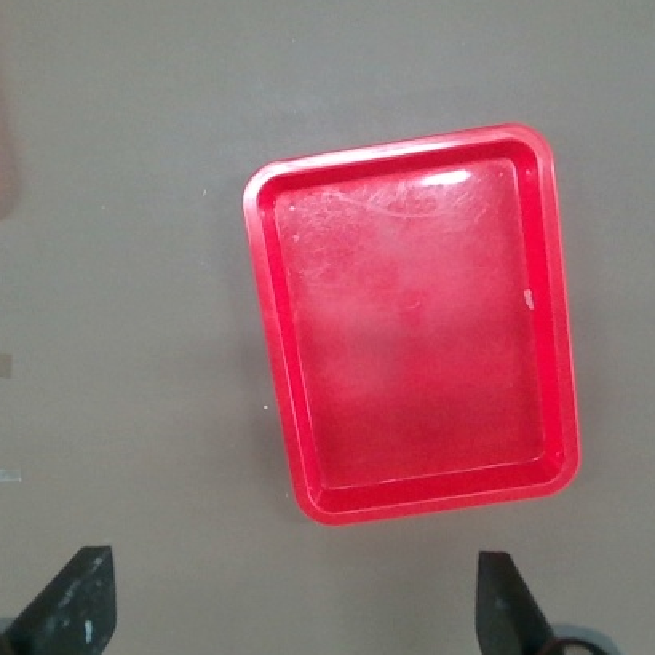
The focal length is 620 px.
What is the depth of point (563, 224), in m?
0.551
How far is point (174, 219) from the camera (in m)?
0.557
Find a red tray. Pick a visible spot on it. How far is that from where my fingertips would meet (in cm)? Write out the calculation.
Where the fingertips would meet: pixel (302, 564), depth ≈ 16.4 cm
Red tray: pixel (408, 258), depth ≈ 55.9 cm
Ahead = object depth − fingertip depth = 55.9 − 16.4 = 39.5 cm
Right of the fingertips ≈ 7.0 cm
Down from the fingertips ≈ -13.3 cm
Straight-line distance = √(ahead² + right² + down²) = √(39.5² + 7.0² + (-13.3)²) = 42.3 cm
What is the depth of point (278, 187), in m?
0.540
